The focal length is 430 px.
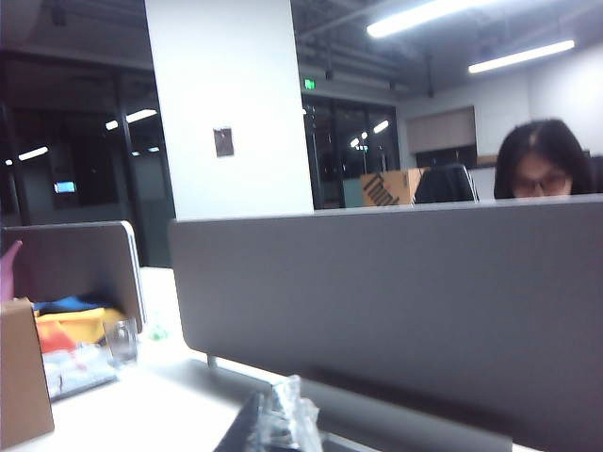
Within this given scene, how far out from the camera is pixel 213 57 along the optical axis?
276.0cm

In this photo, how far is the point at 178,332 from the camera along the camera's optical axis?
1216mm

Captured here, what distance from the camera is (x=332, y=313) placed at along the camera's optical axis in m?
0.720

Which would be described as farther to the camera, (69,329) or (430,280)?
(69,329)

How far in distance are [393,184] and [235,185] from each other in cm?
143.1

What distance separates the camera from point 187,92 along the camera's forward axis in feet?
8.934

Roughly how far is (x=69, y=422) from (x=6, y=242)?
119.6 centimetres

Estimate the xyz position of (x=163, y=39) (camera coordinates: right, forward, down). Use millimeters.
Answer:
(-882, 2647, -1142)

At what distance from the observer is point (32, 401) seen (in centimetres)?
75.8

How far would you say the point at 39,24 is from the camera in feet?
10.913

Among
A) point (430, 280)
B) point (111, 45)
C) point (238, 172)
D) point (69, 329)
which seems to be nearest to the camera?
point (430, 280)

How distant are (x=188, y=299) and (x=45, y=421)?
0.354 meters

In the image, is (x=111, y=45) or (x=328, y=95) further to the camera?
(x=328, y=95)

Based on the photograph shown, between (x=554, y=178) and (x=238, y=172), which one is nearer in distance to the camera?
(x=554, y=178)

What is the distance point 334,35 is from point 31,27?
293.1cm

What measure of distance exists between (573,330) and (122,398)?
82.2 cm

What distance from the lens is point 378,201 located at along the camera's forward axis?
3.765 meters

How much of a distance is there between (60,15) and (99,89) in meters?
0.795

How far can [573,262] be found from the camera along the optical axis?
478mm

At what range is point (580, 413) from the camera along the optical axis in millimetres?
491

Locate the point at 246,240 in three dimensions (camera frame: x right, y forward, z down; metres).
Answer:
(-0.119, 0.841, 0.031)

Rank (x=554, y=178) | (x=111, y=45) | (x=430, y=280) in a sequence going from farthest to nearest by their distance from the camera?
(x=111, y=45)
(x=554, y=178)
(x=430, y=280)

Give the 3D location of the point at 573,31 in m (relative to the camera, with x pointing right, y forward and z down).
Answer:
(2.950, 4.743, -2.141)
